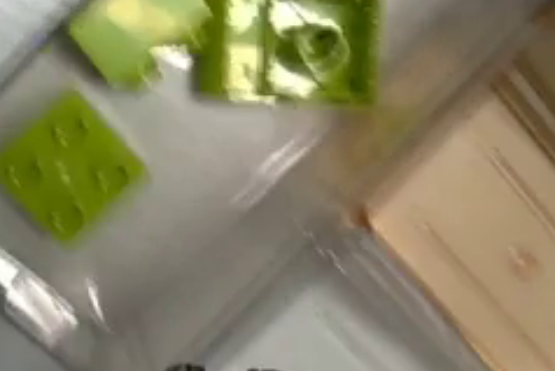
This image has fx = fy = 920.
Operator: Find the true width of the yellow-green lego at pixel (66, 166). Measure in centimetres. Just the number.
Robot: 3.2
